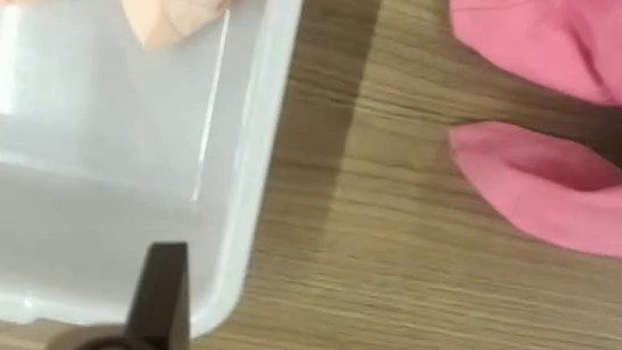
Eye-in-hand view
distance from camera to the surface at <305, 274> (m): 0.507
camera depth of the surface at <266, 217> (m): 0.493
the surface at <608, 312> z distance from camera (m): 0.505
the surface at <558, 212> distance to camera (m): 0.417
